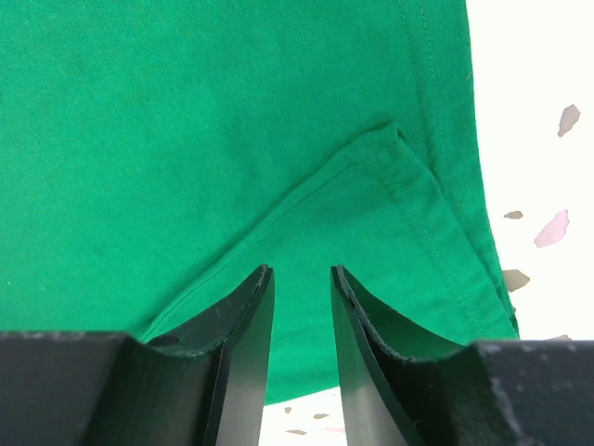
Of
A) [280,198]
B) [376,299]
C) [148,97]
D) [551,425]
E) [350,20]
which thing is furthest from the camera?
[280,198]

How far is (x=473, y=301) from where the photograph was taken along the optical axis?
195mm

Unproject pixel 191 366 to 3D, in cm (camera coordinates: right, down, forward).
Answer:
(-1.4, 1.7, 4.6)

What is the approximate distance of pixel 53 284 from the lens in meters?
0.216

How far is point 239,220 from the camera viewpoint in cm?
18.3

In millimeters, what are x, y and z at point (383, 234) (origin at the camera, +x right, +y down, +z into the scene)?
(39, 3, 179)

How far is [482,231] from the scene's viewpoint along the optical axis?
17.4 cm

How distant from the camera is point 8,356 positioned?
0.109ft

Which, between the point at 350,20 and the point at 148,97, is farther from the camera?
the point at 148,97

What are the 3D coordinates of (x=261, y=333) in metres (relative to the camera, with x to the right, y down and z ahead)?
(-0.013, 0.030, 0.107)

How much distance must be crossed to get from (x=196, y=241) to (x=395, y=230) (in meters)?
0.102

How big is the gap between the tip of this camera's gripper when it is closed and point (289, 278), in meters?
0.052

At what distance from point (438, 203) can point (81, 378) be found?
15.7 centimetres

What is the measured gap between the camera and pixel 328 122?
0.153m

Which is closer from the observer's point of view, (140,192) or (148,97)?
(148,97)

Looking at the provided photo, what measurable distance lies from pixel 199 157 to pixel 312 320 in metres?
0.113

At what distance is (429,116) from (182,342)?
4.96 inches

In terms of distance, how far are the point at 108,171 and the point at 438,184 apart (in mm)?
154

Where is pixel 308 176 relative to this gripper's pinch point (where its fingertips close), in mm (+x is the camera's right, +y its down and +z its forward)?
(3, -42, 18)

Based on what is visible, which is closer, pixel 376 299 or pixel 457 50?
pixel 376 299

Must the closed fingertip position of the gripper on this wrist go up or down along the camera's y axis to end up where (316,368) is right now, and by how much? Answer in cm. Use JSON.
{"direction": "down", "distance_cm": 7.4}

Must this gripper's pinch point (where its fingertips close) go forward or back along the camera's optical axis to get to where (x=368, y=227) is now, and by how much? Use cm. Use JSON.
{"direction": "forward", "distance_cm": 2.8}

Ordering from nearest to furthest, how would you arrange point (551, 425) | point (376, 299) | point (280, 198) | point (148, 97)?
1. point (551, 425)
2. point (376, 299)
3. point (148, 97)
4. point (280, 198)

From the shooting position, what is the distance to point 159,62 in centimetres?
14.4

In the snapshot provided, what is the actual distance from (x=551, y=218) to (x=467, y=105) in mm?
74

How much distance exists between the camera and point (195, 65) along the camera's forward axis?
5.67 inches

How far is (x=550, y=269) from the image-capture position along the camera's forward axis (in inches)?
7.35
